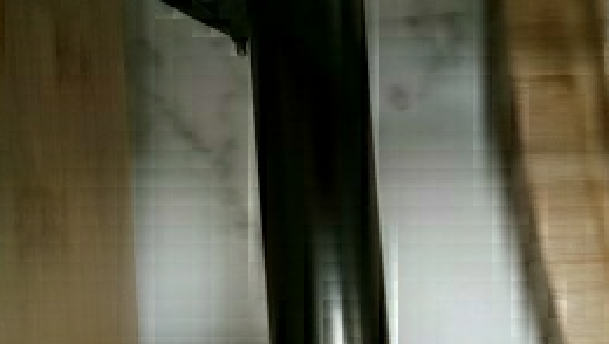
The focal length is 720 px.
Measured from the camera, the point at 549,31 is 20cm away.
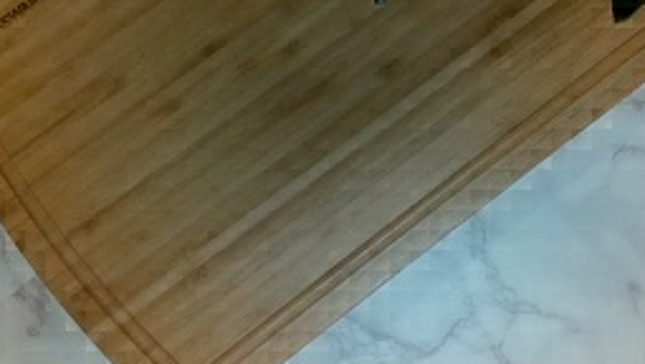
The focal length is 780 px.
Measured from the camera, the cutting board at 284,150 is 45cm away.
